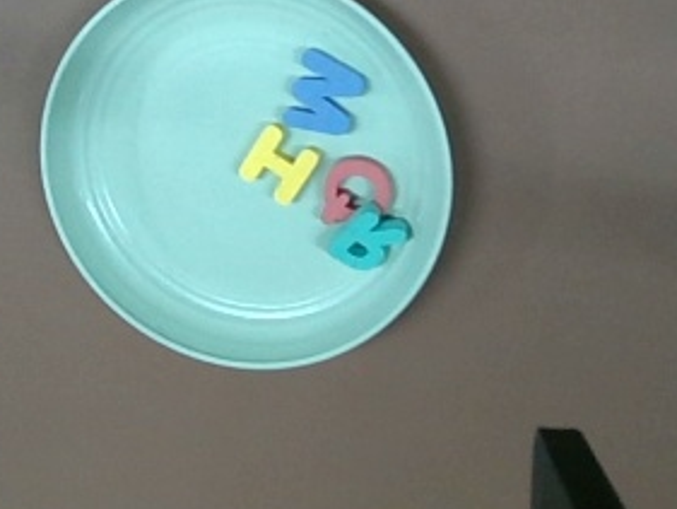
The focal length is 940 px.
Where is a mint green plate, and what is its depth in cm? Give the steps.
Pixel: (169, 85)
Edge pixels: (95, 15), (395, 315)
Size in the image = sqrt((395 - 95)**2 + (315 - 15)**2) = 424 px
True size ~ 19.8 cm
Distance from the camera = focal length * true size / size in the image = 940 * 19.8 / 424 = 43.9 cm
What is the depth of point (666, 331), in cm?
44.5
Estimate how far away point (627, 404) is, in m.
0.458
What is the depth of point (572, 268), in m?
0.446
